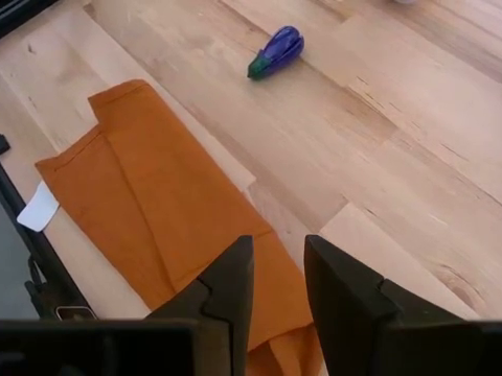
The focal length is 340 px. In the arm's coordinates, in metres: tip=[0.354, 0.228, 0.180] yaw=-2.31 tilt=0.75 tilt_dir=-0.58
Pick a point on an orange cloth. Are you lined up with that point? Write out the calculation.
Orange cloth: pixel (164, 226)
Spot straight below the gripper: (297, 294)
Gap right in the picture ≈ -0.124 m
Gap up in the picture ≈ 0.065 m
Picture right, in the arm's axes = (cos(yaw), sin(yaw)) = (cos(-2.31), sin(-2.31)) = (-0.674, -0.739)
Picture up, in the arm's axes = (-sin(yaw), cos(yaw)) = (0.739, -0.674)
Move = gap right × picture right + gap up × picture up = -0.124 × (-0.674, -0.739) + 0.065 × (0.739, -0.674) = (0.132, 0.048) m
New position = tip + move = (0.354, 0.228) + (0.132, 0.048) = (0.486, 0.276) m
Length of the move = √(0.132² + 0.048²) = 0.140 m
Lined up (within 0.02 m)? 0.140 ≥ 0.02, so no
